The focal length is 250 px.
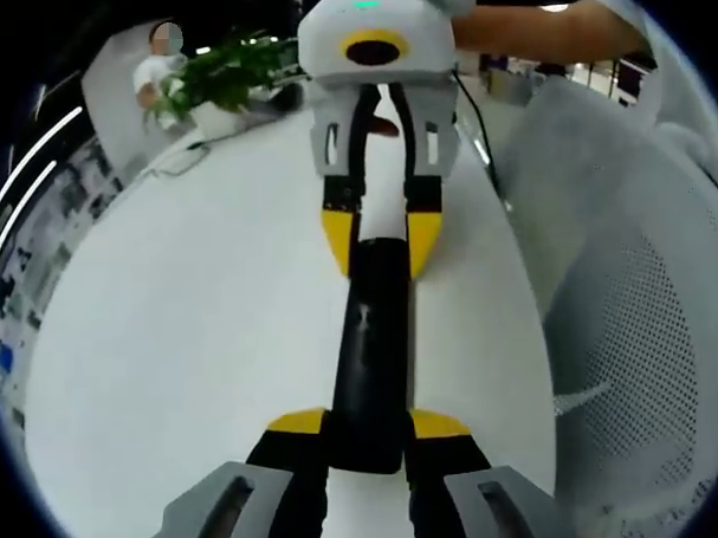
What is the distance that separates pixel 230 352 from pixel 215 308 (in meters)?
0.05

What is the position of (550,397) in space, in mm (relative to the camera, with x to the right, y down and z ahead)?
(118, 78, 105)

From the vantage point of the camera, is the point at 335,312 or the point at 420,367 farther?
the point at 335,312

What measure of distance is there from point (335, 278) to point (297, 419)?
0.376 feet

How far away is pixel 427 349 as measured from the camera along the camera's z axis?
142mm

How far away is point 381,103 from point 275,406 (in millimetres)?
634

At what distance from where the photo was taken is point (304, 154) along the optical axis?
0.35 meters

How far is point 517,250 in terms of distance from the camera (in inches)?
7.11

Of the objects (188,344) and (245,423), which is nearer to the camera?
(245,423)

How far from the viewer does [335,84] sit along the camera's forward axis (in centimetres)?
12.0

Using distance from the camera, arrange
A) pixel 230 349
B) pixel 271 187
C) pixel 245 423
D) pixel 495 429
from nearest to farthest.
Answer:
pixel 495 429
pixel 245 423
pixel 230 349
pixel 271 187

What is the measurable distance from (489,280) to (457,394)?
8.7 cm

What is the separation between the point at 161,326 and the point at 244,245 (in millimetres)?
118

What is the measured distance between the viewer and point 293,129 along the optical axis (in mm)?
458

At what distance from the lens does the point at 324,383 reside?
13.7cm

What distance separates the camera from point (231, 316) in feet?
0.58

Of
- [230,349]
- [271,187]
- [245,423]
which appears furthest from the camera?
[271,187]

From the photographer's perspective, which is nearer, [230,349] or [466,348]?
[466,348]

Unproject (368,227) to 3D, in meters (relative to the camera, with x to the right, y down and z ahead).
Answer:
(0.008, -0.036, 0.218)

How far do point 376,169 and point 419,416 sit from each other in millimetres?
268

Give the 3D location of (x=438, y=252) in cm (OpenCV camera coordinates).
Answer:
(6.2, -1.3, 18.9)

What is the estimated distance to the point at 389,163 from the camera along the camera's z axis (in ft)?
0.96

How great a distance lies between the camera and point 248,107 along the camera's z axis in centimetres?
50.1
